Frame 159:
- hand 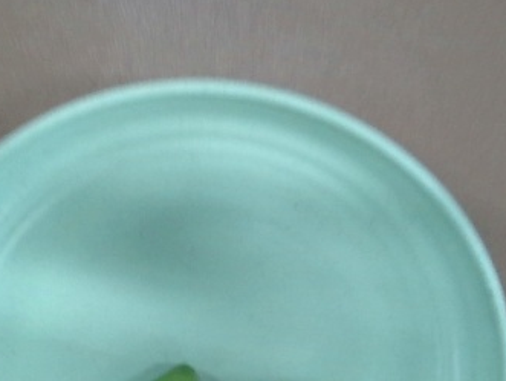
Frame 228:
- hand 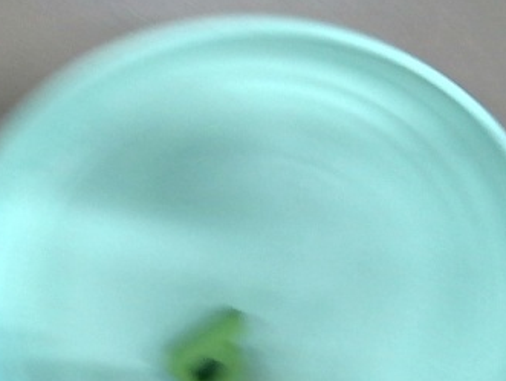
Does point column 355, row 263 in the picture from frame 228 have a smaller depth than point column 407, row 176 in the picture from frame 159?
No.
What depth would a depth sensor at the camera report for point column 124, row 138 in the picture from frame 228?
18.8 cm.
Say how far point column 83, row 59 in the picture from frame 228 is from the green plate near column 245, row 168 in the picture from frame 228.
6.3 cm.
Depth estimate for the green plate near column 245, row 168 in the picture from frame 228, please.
19.7 cm.
